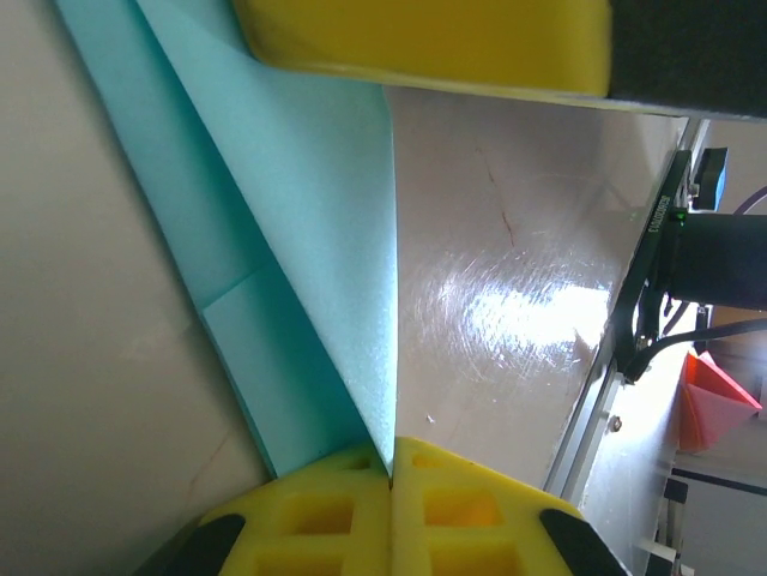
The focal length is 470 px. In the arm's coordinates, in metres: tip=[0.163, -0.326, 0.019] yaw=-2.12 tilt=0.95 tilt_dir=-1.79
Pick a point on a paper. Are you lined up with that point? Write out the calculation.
Paper: pixel (302, 143)
Spot straight below the gripper: (365, 452)
Error right in the picture: about -0.021 m
Error up in the picture: about 0.059 m
Picture right, in the arm's axes = (cos(yaw), sin(yaw)) = (cos(-2.12), sin(-2.12)) = (-0.522, -0.853)
Picture up, in the arm's axes = (-sin(yaw), cos(yaw)) = (0.853, -0.522)
Move = error right * picture right + error up * picture up = -0.021 * (-0.522, -0.853) + 0.059 * (0.853, -0.522) = (0.061, -0.013) m
Target = tip + move = (0.163, -0.326) + (0.061, -0.013) = (0.224, -0.339) m
Length of the move = sqrt(0.061^2 + (-0.013)^2) = 0.062 m
Lined up (within 0.02 m)? 0.062 >= 0.02, so no
